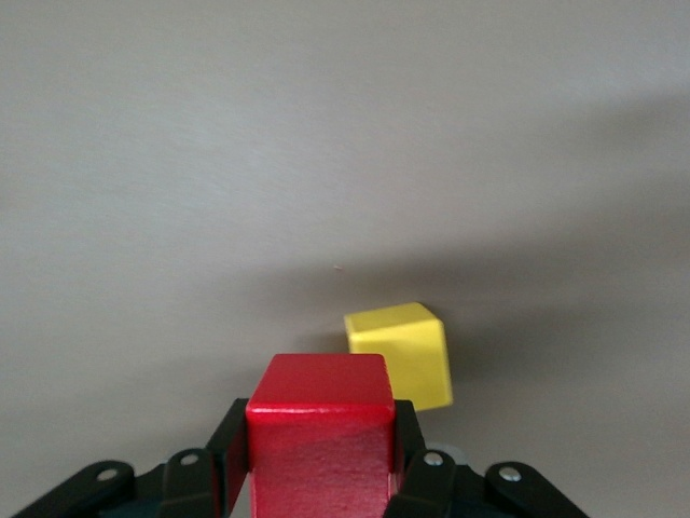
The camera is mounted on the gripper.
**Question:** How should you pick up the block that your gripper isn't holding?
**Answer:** Free the gripper, then grasp opposite sides.

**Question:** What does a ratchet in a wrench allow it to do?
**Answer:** It lets the handle swing back without turning the fastener, so you can keep tightening or loosening without lifting the wrench off.

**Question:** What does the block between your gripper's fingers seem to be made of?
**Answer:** It seems to be made of painted wood.

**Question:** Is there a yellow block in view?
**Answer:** Yes, there is a yellow block in view.

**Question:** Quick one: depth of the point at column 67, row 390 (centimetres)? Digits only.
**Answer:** 26.3

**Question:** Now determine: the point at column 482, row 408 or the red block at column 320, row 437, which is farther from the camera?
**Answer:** point at column 482, row 408

